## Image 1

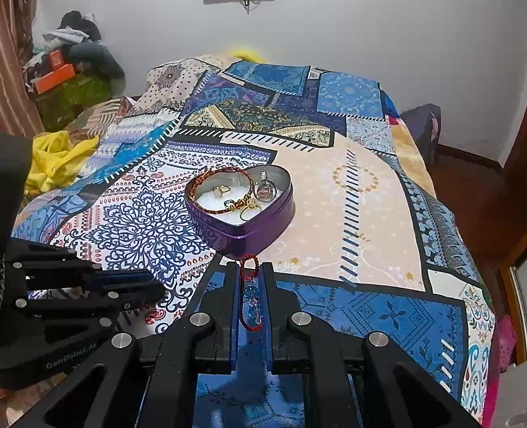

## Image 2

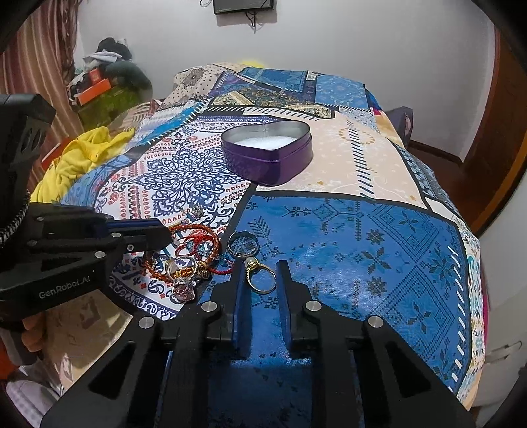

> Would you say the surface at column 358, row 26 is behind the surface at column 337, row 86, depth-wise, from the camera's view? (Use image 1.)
Yep.
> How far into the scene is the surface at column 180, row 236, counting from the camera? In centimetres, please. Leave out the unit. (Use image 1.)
22.3
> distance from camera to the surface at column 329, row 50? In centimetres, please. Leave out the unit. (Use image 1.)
115.9
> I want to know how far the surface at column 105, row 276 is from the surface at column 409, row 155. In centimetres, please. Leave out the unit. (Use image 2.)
35.2
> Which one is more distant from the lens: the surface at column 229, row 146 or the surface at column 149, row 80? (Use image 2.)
surface at column 149, row 80
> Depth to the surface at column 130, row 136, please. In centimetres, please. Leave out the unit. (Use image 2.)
51.7
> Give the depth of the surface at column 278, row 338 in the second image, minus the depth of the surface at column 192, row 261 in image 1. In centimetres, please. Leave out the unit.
-10.9
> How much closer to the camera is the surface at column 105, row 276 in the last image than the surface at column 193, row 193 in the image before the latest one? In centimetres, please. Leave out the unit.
14.7
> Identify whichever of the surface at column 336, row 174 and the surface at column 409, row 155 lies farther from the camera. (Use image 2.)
surface at column 409, row 155
